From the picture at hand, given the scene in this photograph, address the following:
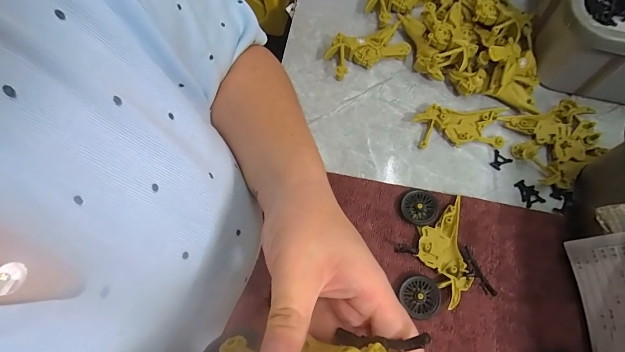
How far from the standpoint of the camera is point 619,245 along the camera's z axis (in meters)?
0.26

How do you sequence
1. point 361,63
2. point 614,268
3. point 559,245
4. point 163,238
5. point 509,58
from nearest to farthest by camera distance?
1. point 163,238
2. point 614,268
3. point 559,245
4. point 509,58
5. point 361,63

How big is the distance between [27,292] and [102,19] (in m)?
0.14

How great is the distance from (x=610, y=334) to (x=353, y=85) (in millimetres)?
342

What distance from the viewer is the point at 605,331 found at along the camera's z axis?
0.878ft

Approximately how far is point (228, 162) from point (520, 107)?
0.33m

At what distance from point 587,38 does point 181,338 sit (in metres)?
0.43

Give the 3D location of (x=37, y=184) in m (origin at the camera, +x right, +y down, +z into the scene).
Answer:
(-0.127, 0.004, 0.162)

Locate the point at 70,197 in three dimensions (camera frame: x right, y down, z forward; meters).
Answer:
(-0.119, 0.011, 0.172)

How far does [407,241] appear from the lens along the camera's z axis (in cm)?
33.2

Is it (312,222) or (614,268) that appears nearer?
(312,222)

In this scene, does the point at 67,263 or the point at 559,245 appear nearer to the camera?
the point at 67,263

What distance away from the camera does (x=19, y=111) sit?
157 mm

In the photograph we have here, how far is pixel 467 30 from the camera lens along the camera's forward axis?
0.42 metres

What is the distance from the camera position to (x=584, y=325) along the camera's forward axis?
0.953 ft

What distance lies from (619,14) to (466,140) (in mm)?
286

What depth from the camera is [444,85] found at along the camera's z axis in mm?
408

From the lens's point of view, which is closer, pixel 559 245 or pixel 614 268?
pixel 614 268

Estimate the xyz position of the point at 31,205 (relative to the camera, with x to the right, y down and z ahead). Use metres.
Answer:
(-0.128, 0.013, 0.160)

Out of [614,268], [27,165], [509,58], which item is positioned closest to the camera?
[27,165]

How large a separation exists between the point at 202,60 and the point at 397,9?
30.0cm

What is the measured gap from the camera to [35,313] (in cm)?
16.5

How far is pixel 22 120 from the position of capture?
158mm
